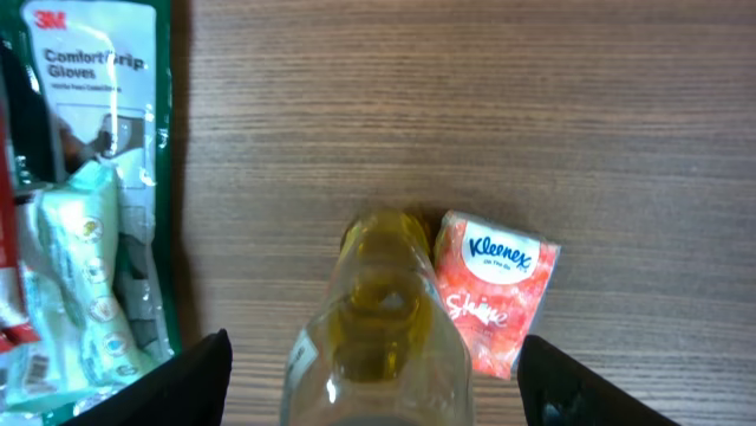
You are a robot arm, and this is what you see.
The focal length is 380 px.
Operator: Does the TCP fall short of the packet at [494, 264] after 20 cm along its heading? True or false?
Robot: false
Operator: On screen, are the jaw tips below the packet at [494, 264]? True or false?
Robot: True.
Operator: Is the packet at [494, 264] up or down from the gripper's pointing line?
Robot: In the gripper's own frame, pointing straight at the packet at [494, 264] requires the gripper to move down.
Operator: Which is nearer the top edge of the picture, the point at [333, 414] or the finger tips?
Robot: The finger tips are nearer the top of the picture than the point at [333, 414].
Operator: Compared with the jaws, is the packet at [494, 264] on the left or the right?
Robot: From the hand's current position, the packet at [494, 264] is to the right.
